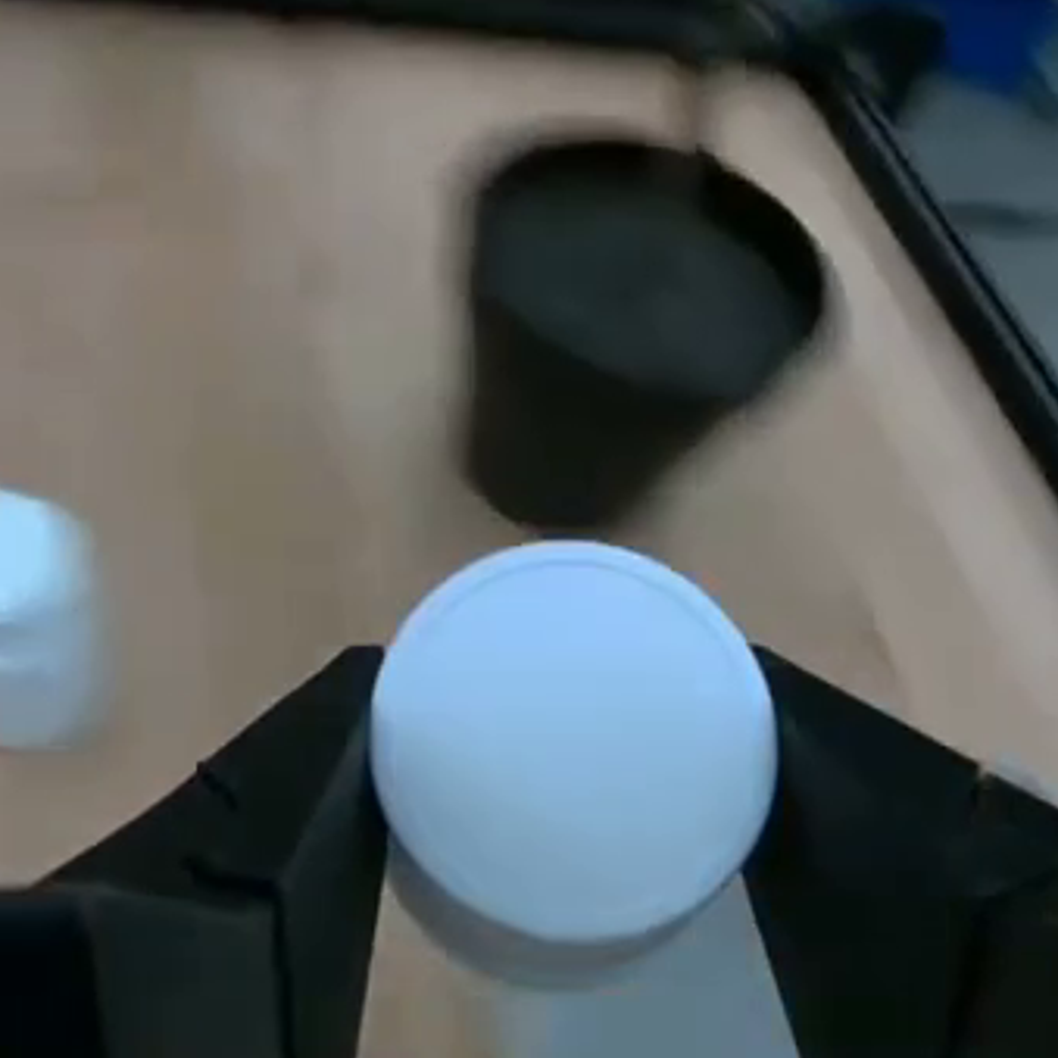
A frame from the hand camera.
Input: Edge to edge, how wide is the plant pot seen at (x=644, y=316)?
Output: Just about 3.8 inches.
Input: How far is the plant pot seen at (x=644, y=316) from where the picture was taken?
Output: Approximately 11.6 inches.
